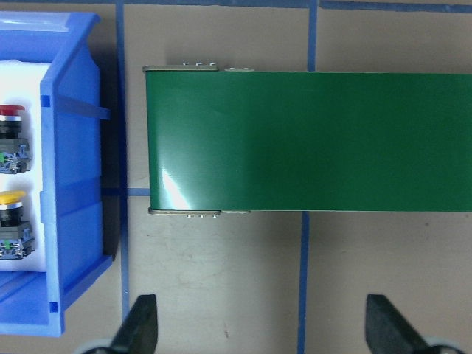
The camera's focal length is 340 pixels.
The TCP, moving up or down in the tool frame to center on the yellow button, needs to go 0.9 centimetres up.
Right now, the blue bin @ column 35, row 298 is 32.0 centimetres from the gripper tips.
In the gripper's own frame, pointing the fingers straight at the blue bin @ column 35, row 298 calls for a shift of 23.3 centimetres to the left and 9.5 centimetres down.
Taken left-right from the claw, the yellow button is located 28.0 centimetres to the left.
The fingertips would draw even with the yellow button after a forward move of 23.6 centimetres.
